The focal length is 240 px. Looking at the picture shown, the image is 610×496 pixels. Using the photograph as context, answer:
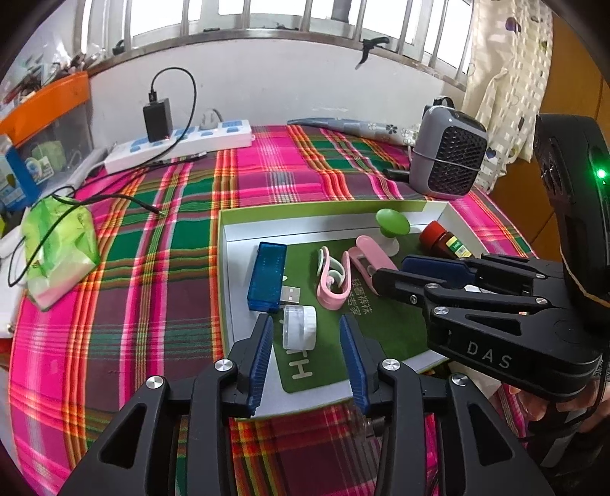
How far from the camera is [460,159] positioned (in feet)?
0.792

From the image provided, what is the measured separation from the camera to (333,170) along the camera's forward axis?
28.6 centimetres

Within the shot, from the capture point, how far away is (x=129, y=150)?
0.882ft

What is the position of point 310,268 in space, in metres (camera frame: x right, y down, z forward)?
(0.005, 0.007, 0.187)

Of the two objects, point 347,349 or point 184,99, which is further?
point 184,99

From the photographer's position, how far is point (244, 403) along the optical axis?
64mm

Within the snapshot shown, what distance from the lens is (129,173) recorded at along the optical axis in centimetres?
26.7

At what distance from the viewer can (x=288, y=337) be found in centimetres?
12.7

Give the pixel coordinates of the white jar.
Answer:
(300,327)

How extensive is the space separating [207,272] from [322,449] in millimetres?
151

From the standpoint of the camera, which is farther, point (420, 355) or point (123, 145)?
point (123, 145)

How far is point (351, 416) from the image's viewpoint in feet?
0.391

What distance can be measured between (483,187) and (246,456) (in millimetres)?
1127

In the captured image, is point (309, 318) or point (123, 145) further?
point (123, 145)

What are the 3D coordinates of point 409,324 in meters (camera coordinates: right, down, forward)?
(0.081, 0.050, 0.164)

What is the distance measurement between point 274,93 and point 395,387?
597mm

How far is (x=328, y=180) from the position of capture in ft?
0.891

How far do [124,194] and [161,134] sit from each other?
122mm
